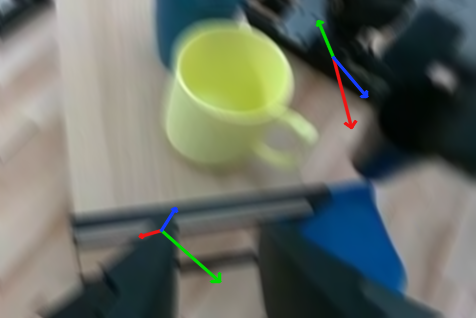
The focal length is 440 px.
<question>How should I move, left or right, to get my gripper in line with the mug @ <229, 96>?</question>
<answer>I'm going with right.</answer>
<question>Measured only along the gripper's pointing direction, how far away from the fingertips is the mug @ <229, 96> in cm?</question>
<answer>About 27.8 cm.</answer>
